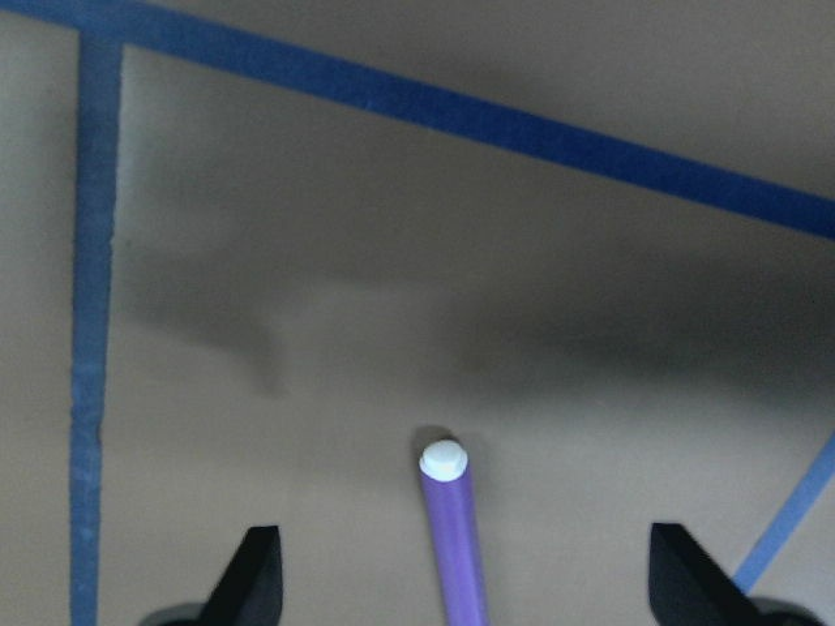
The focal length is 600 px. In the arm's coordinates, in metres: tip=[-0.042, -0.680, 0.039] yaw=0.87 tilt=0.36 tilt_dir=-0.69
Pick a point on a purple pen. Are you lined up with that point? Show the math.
Purple pen: pixel (445, 472)
Going straight down, the gripper lands at: (460, 454)
Gap right in the image ~ -0.004 m
Gap up in the image ~ -0.005 m
Image right, in the arm's axes = (cos(yaw), sin(yaw)) = (cos(0.87), sin(0.87)) = (0.645, 0.764)
Image up, in the arm's axes = (-sin(yaw), cos(yaw)) = (-0.764, 0.645)
Move = gap right * image right + gap up * image up = -0.004 * (0.645, 0.764) + (-0.005) * (-0.764, 0.645) = (0.001, -0.006) m
Target = tip + move = (-0.042, -0.680) + (0.001, -0.006) = (-0.041, -0.686) m
Distance to move = sqrt(0.001**2 + (-0.006)**2) = 0.006 m
Lined up (within 0.02 m)? 0.006 < 0.02, so yes
